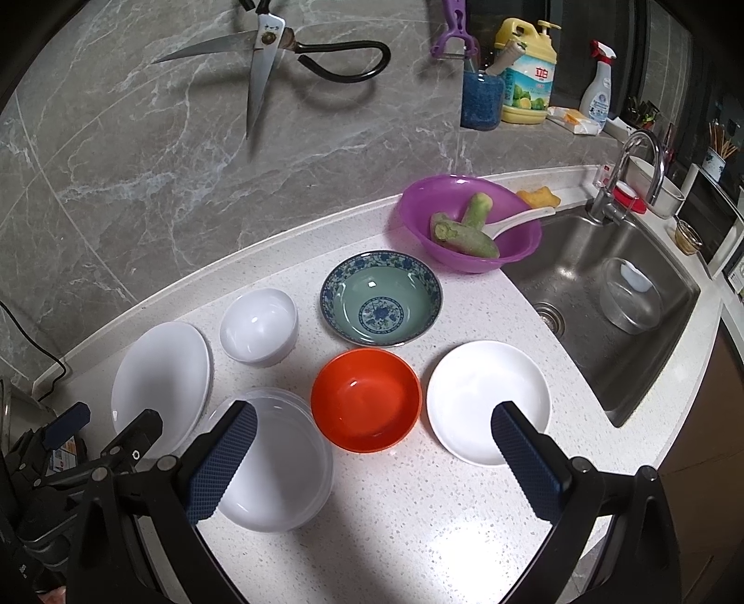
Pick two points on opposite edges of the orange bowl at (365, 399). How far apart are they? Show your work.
Real size ≈ 11.4 cm
Edge pixels: (315, 420), (418, 379)
Size in the image = √((418 − 315)² + (420 − 379)²) = 111 px
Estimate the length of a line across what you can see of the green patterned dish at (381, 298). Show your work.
Real size ≈ 15.0 cm
Edge pixels: (320, 298), (441, 298)
Size in the image = 441 − 320 = 121 px
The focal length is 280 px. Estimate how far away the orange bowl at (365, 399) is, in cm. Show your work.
Depth = focal length × real size ÷ size in the image = 280 × 11.4 ÷ 111 = 28.8 cm
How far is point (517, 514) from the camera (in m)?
0.219
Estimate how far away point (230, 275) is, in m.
0.406
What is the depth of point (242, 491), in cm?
25.8
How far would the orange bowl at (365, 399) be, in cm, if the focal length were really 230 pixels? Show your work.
Depth = focal length × real size ÷ size in the image = 230 × 11.4 ÷ 111 = 23.6 cm
